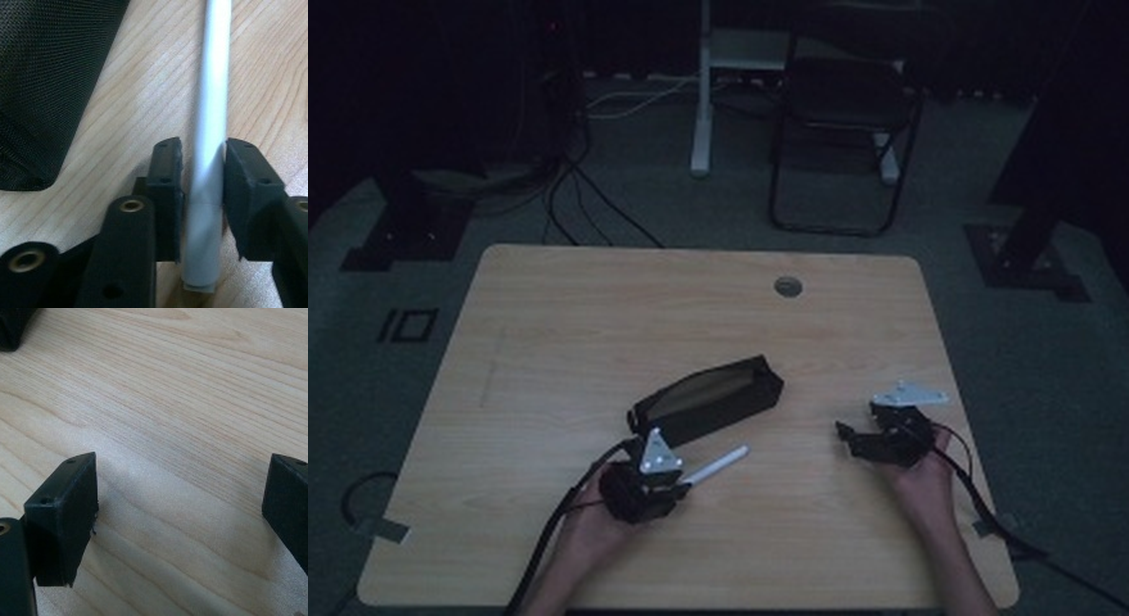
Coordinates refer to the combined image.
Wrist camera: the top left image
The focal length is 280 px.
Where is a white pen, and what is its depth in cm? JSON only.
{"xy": [210, 128], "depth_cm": 9.9}
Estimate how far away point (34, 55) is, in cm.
7.9
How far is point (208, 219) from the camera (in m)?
0.090
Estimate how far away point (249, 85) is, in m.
0.131
